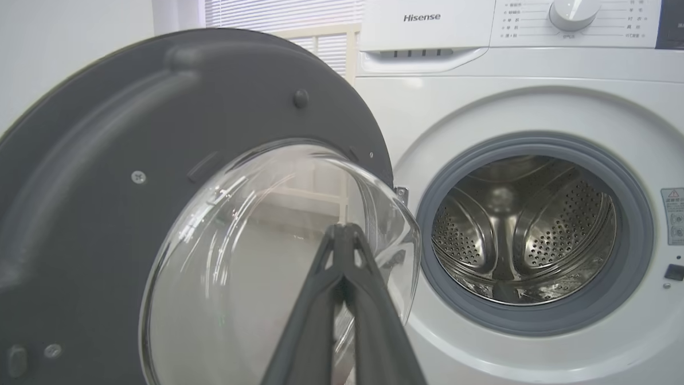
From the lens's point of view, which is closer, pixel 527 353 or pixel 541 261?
pixel 527 353

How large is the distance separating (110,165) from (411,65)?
16.75 inches

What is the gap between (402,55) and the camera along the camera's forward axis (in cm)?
45.0

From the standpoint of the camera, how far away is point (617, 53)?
0.335m

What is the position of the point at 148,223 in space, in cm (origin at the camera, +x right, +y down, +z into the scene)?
(-10.3, 1.7, 14.8)

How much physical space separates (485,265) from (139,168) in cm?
83.2

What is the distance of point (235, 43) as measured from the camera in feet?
0.623

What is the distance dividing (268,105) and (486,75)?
341mm

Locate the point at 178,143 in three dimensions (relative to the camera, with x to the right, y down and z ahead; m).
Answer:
(-0.094, -0.028, 0.158)

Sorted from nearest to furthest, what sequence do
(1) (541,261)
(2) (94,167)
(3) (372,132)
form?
(2) (94,167) → (3) (372,132) → (1) (541,261)

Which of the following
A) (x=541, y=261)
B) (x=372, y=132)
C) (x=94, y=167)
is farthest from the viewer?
(x=541, y=261)

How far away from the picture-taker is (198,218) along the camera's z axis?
0.166 meters

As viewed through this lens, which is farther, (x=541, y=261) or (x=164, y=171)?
(x=541, y=261)

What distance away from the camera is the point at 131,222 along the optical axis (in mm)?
142

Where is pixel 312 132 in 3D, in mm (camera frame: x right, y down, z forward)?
(-27, -57, 261)

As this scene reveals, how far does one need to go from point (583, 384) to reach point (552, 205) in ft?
1.246

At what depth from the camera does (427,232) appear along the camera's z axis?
487mm

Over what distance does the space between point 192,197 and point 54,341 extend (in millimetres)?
89

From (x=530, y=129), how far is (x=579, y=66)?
98mm

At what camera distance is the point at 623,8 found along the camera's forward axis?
0.325 m

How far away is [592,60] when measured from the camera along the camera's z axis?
1.139ft

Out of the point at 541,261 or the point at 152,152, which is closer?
the point at 152,152

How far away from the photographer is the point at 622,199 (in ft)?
1.218
